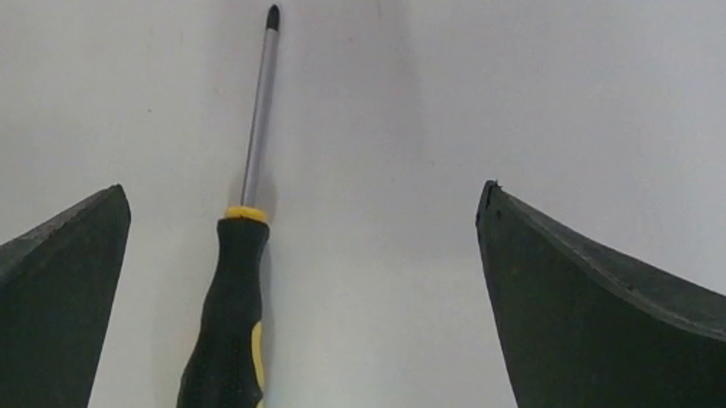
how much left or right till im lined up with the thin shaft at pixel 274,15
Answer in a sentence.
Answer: The horizontal offset in the image from the tool tip to the thin shaft at pixel 274,15 is 1.3 centimeters left.
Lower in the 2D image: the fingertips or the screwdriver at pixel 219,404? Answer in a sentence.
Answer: In the 2D image, the screwdriver at pixel 219,404 appears lower than the fingertips.
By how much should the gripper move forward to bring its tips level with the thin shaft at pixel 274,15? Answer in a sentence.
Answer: The gripper's remaining advance to be level with the thin shaft at pixel 274,15 is 13.7 centimeters.
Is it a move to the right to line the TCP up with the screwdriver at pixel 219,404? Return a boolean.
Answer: False
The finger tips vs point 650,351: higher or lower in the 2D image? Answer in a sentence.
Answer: The finger tips are higher in the 2D image.
